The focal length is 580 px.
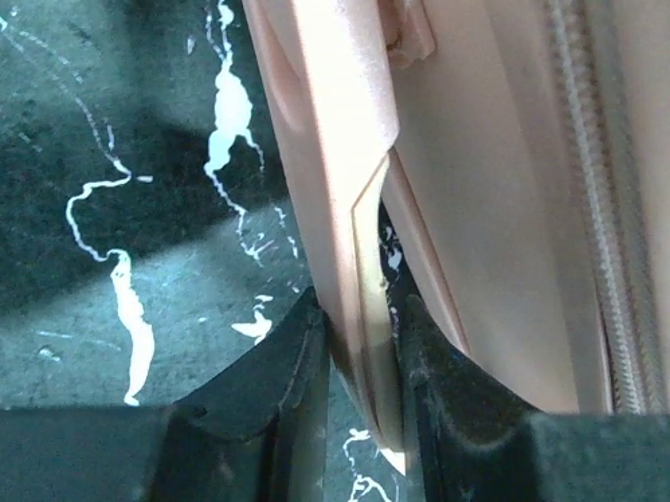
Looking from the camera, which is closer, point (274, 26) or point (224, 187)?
point (274, 26)

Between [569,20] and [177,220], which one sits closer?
[569,20]

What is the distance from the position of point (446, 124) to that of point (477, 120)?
0.034ft

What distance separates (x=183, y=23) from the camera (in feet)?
0.47

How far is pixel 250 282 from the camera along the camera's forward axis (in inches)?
7.34

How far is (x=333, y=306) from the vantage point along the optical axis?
12.2 centimetres

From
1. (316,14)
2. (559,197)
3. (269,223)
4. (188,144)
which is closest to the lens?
(316,14)

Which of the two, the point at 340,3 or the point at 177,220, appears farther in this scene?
the point at 177,220

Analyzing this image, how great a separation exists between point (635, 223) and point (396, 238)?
0.10m

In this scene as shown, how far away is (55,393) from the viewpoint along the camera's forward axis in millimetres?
168

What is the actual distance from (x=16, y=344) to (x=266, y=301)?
7.1 centimetres

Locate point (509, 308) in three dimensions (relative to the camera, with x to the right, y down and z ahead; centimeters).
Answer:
(4.7, 1.5, 15.4)

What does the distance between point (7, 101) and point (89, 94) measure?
17 mm

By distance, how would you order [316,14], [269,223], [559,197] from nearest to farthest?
1. [316,14]
2. [559,197]
3. [269,223]

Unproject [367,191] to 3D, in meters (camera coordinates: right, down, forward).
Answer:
(0.006, -0.011, 0.110)

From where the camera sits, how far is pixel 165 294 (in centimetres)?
17.3

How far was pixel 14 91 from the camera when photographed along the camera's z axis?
0.13m

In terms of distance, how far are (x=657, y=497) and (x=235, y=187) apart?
0.496ft

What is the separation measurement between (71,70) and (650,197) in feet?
0.42

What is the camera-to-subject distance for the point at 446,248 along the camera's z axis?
0.540ft

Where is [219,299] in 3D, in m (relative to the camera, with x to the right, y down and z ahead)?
(-0.035, 0.015, 0.183)

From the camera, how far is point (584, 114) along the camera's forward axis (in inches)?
4.19

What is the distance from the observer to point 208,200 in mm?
168
